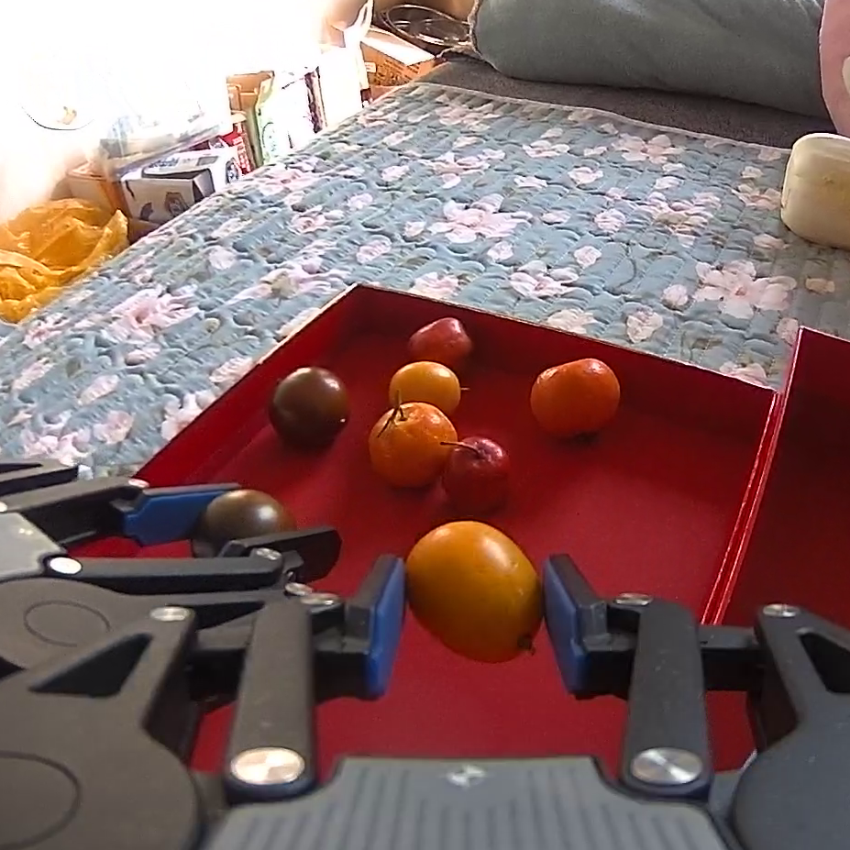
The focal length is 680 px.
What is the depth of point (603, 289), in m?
0.422
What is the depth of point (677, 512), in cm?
28.4
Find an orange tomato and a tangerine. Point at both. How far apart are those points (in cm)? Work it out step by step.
Orange tomato: at (578, 397), depth ~ 30.5 cm
Tangerine: at (410, 442), depth ~ 29.4 cm
Offset across the image ~ 7.7 cm
Depth offset = 30.5 - 29.4 = 1.1 cm
Total distance = sqrt(offset across the image**2 + depth offset**2) = sqrt(7.7**2 + 1.1**2) = 7.8 cm
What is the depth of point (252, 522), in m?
0.214
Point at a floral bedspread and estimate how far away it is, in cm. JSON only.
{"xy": [593, 223], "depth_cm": 48.7}
